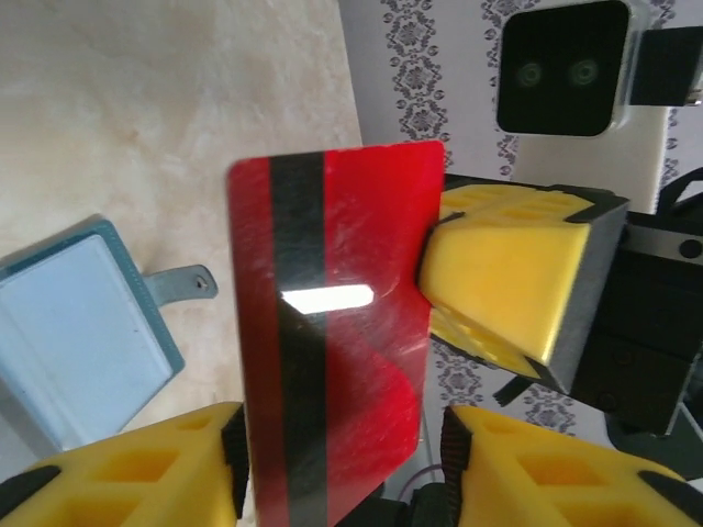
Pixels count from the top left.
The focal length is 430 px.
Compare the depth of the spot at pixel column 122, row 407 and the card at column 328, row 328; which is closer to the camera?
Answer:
The card at column 328, row 328 is nearer the lens.
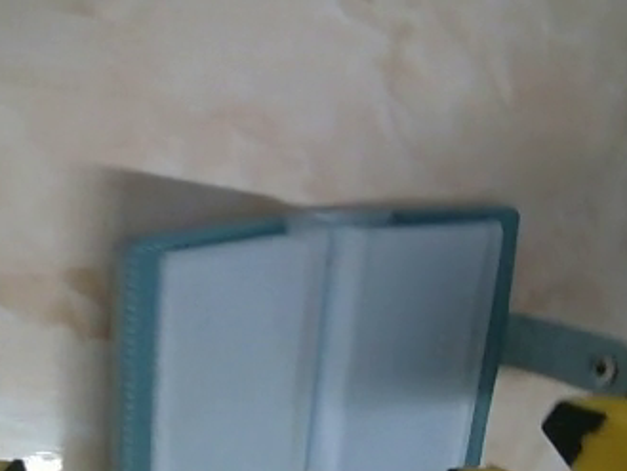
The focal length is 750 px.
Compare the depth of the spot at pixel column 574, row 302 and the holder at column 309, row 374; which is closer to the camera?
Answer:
The holder at column 309, row 374 is nearer the lens.
